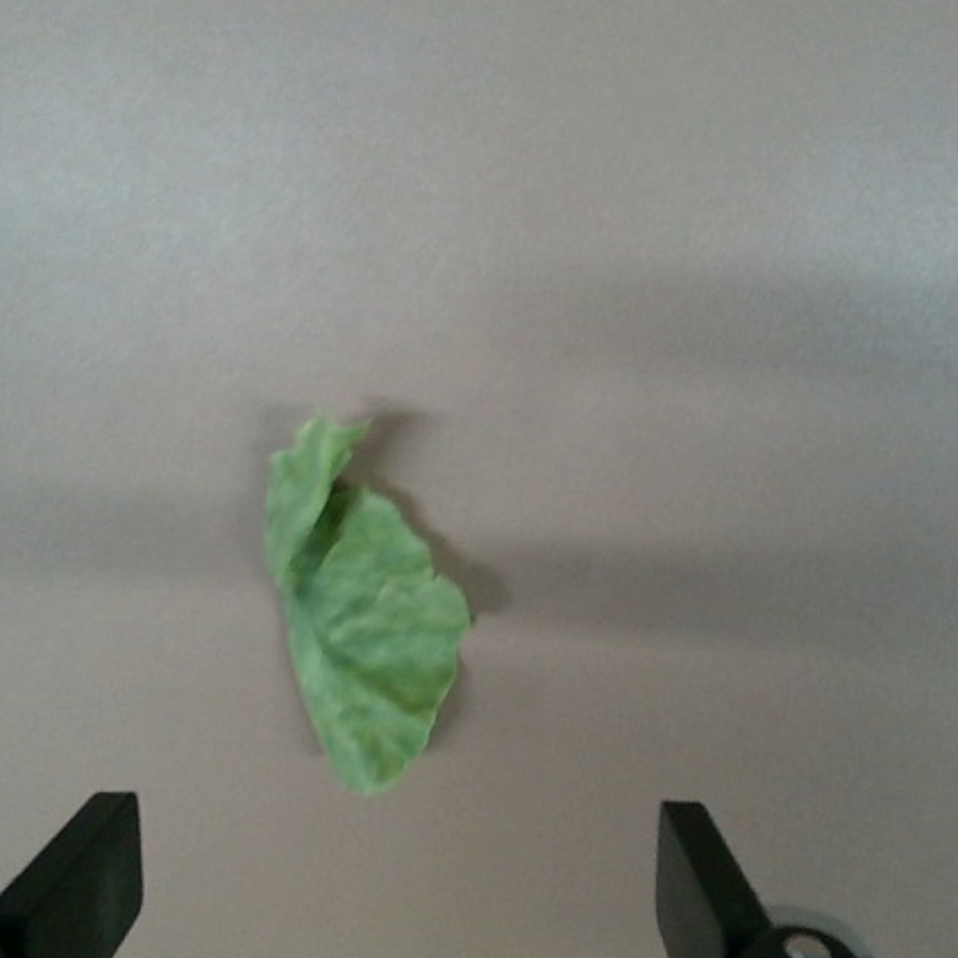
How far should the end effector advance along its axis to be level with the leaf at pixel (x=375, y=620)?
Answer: 5.9 inches.
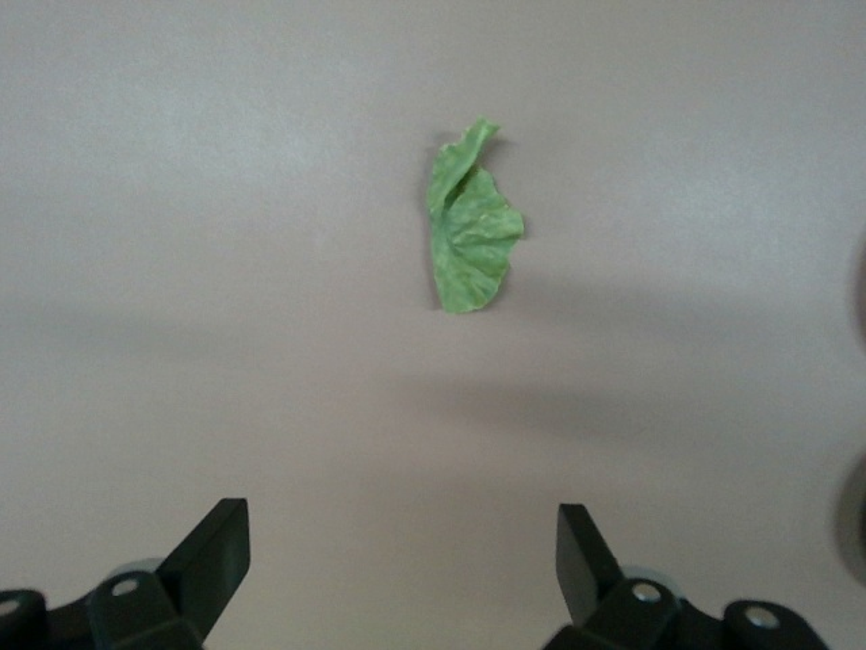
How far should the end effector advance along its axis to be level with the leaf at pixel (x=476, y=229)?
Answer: 9.6 inches.
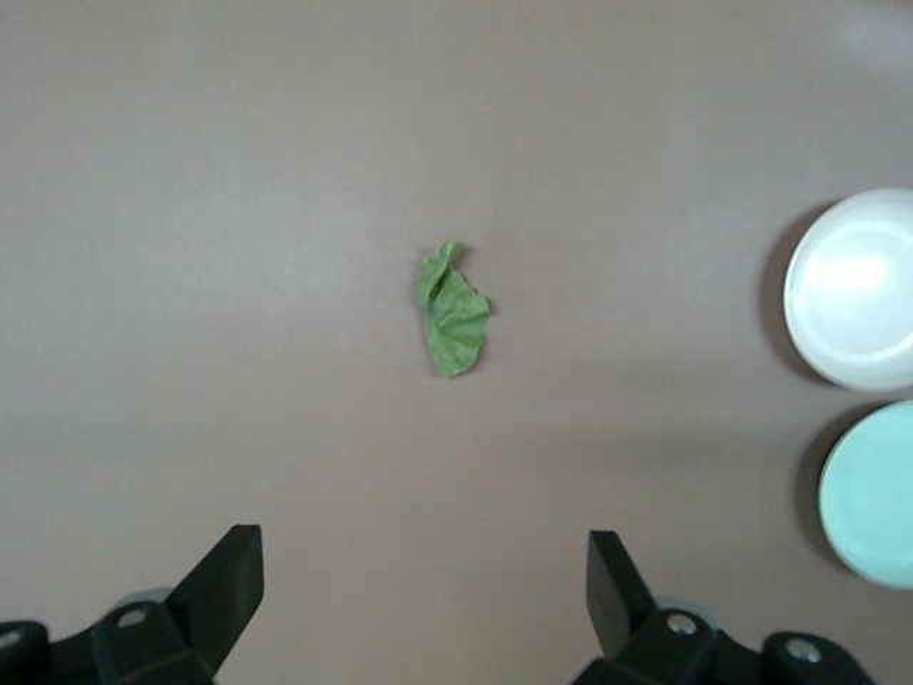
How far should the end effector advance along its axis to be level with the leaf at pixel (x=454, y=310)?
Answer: 16.2 inches.
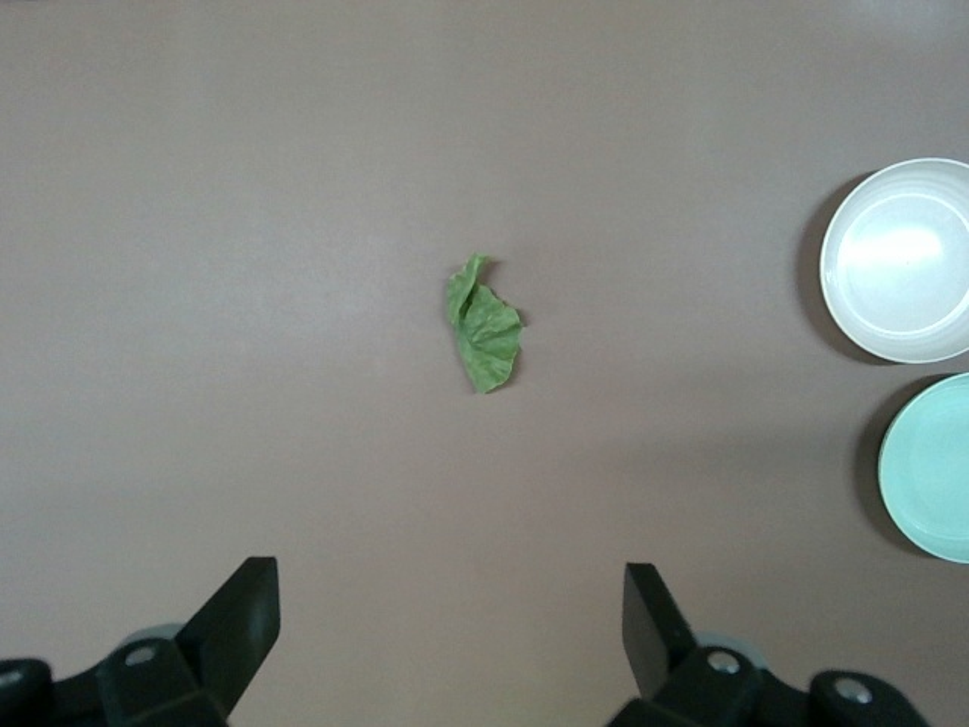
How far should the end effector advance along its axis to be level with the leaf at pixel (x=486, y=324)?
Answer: 17.5 inches.
